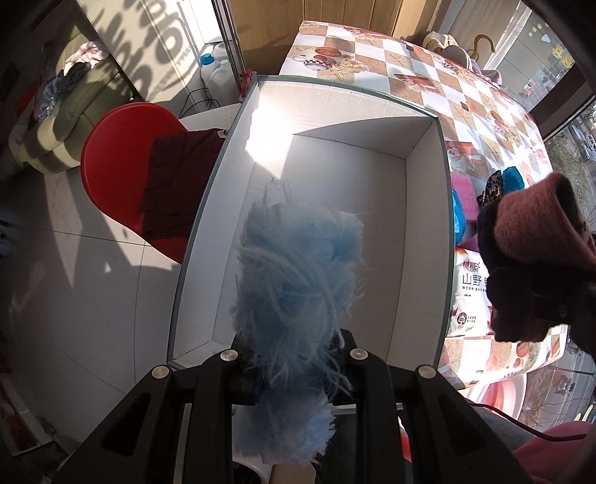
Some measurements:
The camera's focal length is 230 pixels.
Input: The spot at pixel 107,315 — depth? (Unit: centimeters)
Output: 79.2
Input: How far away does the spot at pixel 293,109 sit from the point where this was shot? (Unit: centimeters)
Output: 23.5
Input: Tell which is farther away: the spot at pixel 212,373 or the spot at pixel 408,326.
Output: spot at pixel 408,326
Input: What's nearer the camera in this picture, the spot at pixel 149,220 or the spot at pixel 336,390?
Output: spot at pixel 336,390
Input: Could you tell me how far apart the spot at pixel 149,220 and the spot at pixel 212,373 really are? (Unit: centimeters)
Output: 59.2
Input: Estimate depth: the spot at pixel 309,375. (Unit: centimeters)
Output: 7.4
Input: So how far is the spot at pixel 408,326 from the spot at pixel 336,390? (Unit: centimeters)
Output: 16.8
